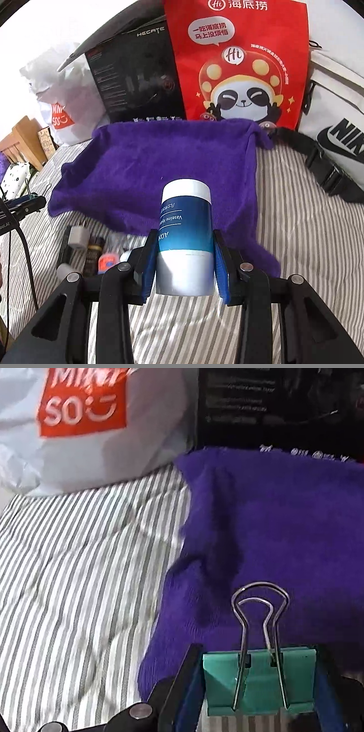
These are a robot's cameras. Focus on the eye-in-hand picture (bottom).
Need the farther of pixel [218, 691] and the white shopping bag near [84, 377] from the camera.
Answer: the white shopping bag near [84, 377]
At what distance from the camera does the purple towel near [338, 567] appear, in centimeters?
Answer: about 22.7 centimeters
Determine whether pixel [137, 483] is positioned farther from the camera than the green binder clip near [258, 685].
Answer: yep
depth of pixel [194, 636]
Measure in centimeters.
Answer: about 16.1 centimeters
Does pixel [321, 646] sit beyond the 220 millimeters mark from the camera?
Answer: nope
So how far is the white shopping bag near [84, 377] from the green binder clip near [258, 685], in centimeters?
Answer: about 25.4 centimeters
